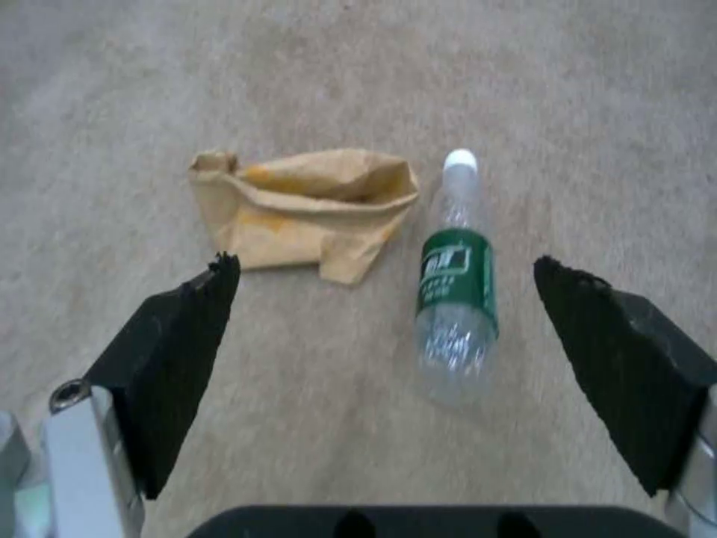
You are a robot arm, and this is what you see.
Q: The tan crumpled paper bag: how long? Tell me briefly.
A: A ruler laid along the tan crumpled paper bag would read about 17.2 cm.
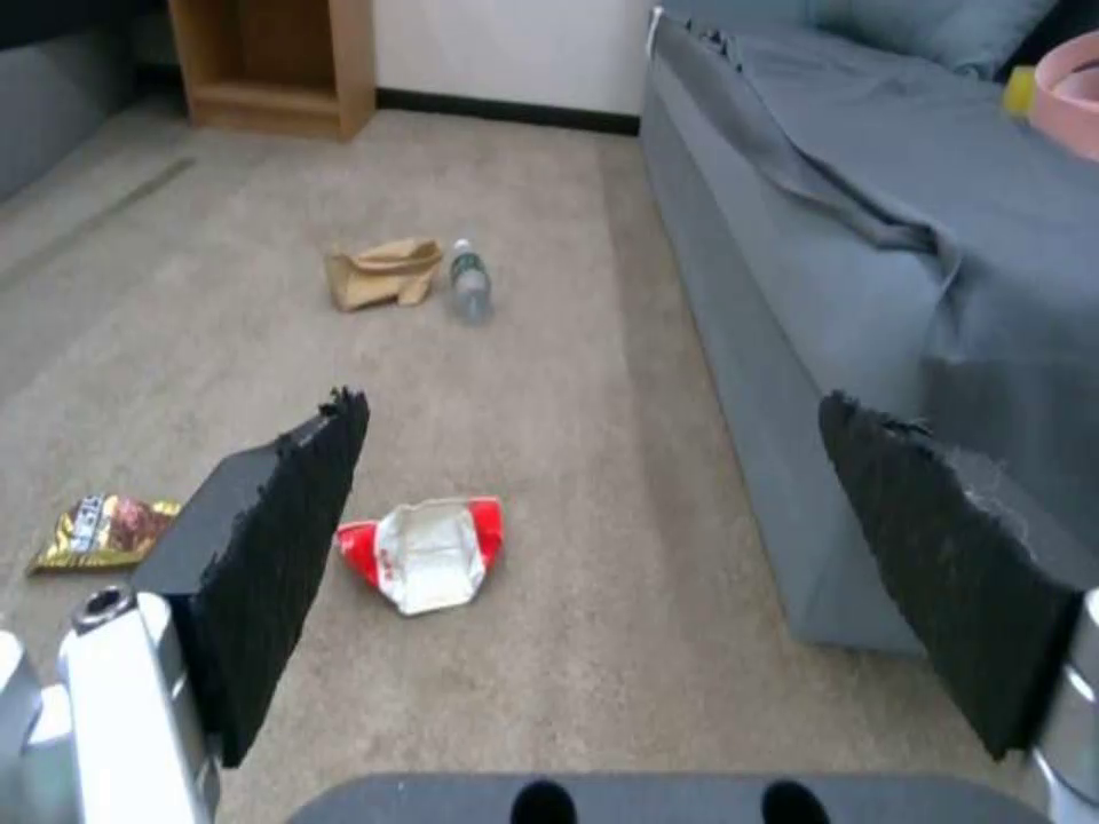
Q: The red-and-white wrapper: how long? Tell me briefly.
A: A ruler laid along the red-and-white wrapper would read about 13.8 cm.
